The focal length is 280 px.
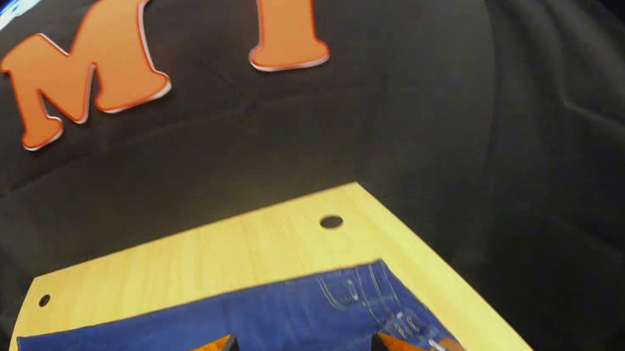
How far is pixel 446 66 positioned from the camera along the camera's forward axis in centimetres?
61.0

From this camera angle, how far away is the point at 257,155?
1.936 ft

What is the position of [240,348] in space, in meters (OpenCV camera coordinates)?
(-0.101, 0.272, 0.298)

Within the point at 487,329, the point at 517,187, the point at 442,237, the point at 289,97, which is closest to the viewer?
the point at 487,329

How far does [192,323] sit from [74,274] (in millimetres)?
461

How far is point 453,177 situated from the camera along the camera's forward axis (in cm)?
75.1

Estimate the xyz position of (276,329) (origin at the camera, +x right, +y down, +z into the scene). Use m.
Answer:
(-0.052, 0.252, 0.333)

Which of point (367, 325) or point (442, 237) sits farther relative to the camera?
point (442, 237)

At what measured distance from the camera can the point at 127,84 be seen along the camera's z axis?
393 mm

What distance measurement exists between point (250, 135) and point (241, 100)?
8.9cm

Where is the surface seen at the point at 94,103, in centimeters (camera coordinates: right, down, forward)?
(-40.2, -18.1, 37.6)

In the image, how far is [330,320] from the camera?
0.347m

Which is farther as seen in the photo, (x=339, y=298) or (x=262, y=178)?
(x=262, y=178)

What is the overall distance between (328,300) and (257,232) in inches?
10.62

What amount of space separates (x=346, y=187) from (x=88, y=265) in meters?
0.760

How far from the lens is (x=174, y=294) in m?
0.414

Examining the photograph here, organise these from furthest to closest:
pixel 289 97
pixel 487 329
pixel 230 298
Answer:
pixel 289 97 → pixel 230 298 → pixel 487 329

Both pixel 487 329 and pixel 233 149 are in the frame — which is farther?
pixel 233 149

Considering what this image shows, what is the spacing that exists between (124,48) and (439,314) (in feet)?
2.460

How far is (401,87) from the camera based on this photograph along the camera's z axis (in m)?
0.613

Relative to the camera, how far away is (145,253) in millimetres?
545

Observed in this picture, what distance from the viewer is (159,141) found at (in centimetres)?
48.2

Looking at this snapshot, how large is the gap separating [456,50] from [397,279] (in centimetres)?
66.5
